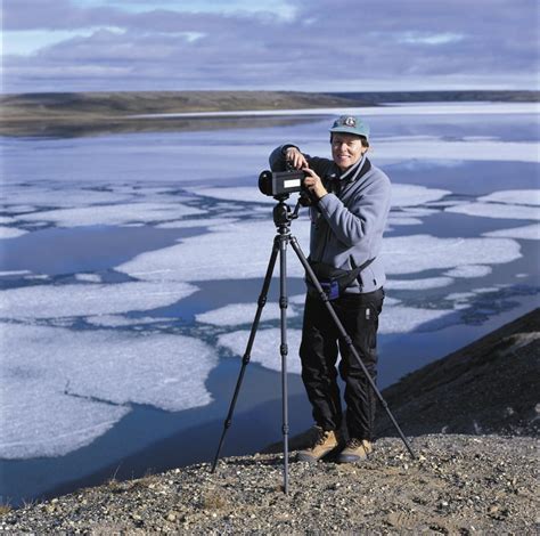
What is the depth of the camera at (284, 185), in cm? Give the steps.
Edges: (257, 184), (303, 184)
True size ≈ 20.4 cm
Size in the image = 303 - 257 = 46 px
Focal length ≈ 860 px
Distance from the camera = focal length · true size / size in the image = 860 · 20.4 / 46 = 381.4 cm
